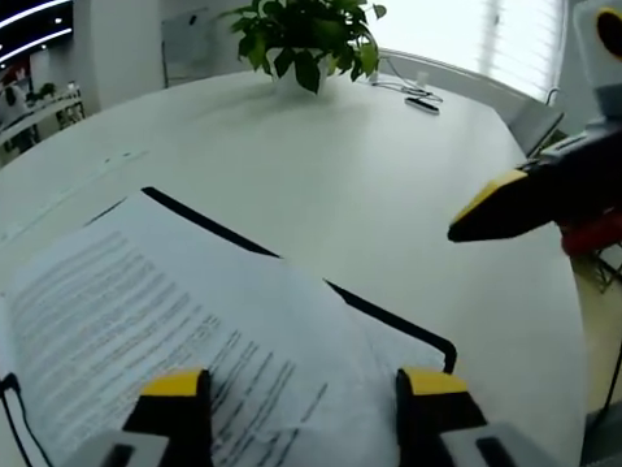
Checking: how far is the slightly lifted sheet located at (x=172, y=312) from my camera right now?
Around 13.8 centimetres
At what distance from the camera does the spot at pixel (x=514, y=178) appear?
Around 9.6 centimetres
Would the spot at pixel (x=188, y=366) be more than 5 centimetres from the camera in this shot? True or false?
True
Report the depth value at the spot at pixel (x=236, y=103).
Around 56.1 centimetres
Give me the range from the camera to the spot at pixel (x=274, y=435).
Around 9.3 centimetres
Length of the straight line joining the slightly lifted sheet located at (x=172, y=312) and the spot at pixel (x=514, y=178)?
Around 19.0 centimetres
